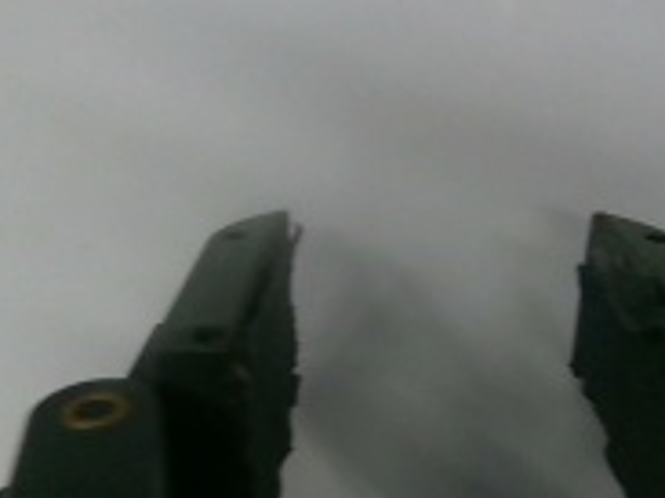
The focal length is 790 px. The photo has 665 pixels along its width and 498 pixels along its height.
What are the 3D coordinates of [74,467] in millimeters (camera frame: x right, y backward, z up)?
(-22, -67, -18)

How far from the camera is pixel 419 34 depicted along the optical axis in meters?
0.154

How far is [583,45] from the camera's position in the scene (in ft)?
0.490

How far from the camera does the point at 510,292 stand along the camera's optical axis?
0.134 metres

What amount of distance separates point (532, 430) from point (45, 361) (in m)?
0.084

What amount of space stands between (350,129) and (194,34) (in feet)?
0.129

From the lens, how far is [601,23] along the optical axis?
0.494 ft

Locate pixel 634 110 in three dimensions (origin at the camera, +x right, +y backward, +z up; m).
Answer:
(0.056, -0.143, 0.025)

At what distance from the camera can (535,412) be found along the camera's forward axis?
127 mm

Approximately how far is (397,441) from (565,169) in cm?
5.7

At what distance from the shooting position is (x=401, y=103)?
0.149m

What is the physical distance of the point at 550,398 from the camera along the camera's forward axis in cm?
12.7

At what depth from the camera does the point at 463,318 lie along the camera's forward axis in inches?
5.25

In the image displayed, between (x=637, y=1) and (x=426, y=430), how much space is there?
93 mm

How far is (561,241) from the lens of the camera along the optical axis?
0.447 ft

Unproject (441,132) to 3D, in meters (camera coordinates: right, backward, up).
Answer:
(0.020, -0.146, 0.022)
